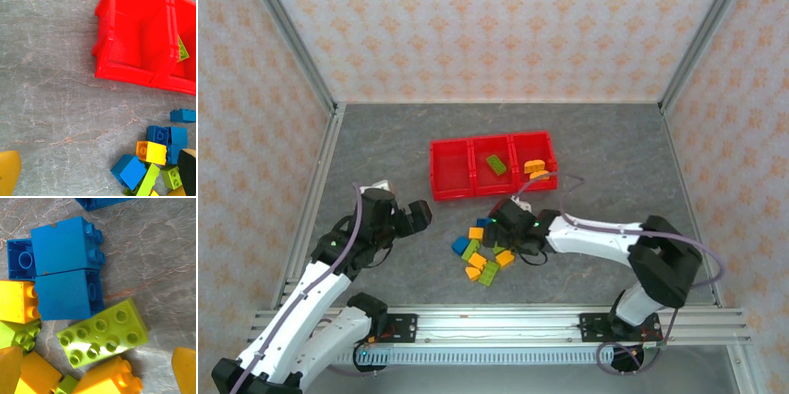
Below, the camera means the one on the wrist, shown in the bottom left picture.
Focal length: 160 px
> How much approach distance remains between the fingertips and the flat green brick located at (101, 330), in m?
0.020
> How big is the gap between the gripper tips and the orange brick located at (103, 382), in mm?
25
